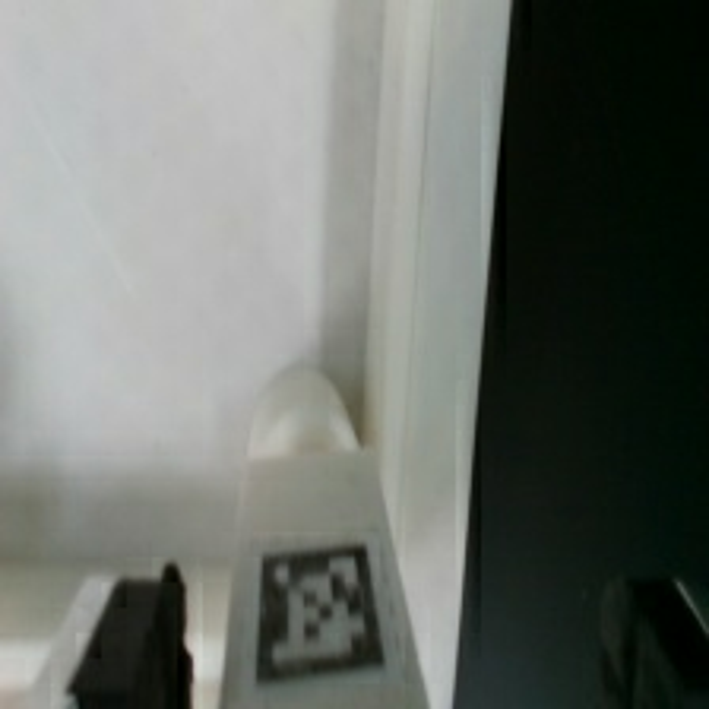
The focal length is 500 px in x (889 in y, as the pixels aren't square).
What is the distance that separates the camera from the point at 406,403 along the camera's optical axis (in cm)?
13.4

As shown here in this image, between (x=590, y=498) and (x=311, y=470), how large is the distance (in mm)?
121

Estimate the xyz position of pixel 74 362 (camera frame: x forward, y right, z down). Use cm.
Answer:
(14.0, -8.0, 0.2)

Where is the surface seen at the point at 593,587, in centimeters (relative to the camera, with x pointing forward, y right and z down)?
(18.9, 8.8, 5.1)

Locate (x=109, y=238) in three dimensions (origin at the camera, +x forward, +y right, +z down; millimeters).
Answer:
(139, -69, -17)

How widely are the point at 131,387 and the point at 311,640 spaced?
0.087m

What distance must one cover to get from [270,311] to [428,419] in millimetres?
51

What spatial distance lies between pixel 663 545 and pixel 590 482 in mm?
38

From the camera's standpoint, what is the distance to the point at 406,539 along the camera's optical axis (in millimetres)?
138

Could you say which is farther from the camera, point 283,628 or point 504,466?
point 504,466

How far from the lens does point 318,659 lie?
0.080 m

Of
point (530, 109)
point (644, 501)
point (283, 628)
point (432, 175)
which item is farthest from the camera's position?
point (644, 501)

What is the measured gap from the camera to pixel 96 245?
0.453 feet

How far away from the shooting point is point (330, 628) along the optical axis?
84 millimetres

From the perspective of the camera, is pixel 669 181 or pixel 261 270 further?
pixel 669 181

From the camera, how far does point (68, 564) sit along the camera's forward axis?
0.476ft

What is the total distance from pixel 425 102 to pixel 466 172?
1.5 cm

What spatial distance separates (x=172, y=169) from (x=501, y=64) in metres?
0.091

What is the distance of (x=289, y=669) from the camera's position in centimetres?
7.9

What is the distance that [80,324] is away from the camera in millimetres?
139

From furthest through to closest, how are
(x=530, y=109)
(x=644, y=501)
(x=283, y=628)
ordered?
1. (x=644, y=501)
2. (x=530, y=109)
3. (x=283, y=628)

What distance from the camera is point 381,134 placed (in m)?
0.150

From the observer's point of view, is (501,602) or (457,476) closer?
(457,476)
